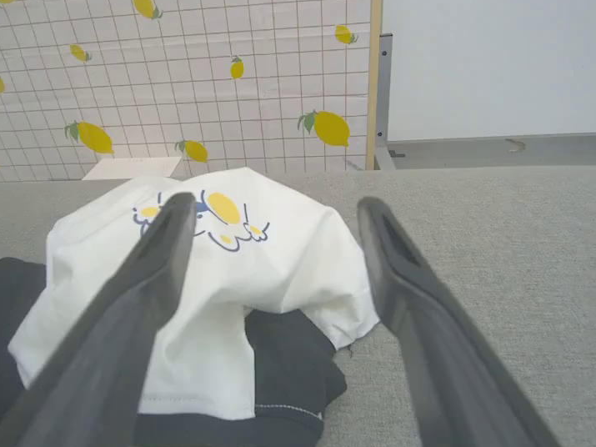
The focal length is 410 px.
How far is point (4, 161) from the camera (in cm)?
110.8
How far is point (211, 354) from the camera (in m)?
0.203
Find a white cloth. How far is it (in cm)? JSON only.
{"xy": [276, 256], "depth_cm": 22.6}
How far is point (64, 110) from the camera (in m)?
1.009
